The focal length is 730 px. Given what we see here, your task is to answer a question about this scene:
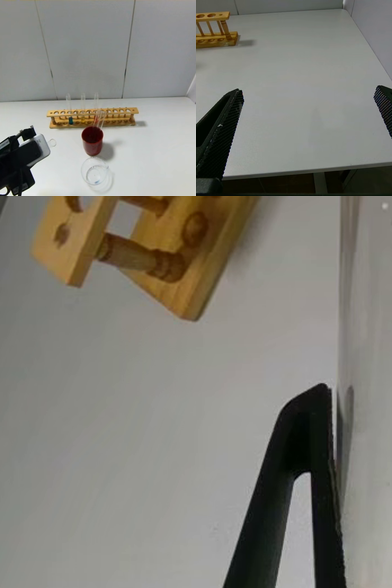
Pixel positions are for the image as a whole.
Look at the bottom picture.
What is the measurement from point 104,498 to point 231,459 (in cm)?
10.7

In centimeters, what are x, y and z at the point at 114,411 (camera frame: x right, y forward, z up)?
(-4.7, 45.8, -1.3)

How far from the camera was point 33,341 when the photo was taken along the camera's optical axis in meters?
0.525

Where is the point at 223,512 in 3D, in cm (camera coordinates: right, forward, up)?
(1.6, 38.7, -6.4)

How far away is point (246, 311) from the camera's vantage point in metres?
0.388

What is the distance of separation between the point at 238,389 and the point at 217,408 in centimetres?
1.8

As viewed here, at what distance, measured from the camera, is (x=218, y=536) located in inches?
15.31

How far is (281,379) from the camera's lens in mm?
367

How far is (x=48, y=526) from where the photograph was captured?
496 mm

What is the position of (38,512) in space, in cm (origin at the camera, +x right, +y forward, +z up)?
(-10.1, 50.5, -8.0)

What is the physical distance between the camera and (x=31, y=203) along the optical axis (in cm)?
53.9

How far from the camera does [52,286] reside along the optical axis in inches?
20.21

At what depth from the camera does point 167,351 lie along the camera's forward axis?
1.407 feet

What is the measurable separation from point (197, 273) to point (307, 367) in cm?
8.4

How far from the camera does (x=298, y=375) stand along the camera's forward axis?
0.360 metres

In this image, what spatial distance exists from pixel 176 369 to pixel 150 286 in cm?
4.8
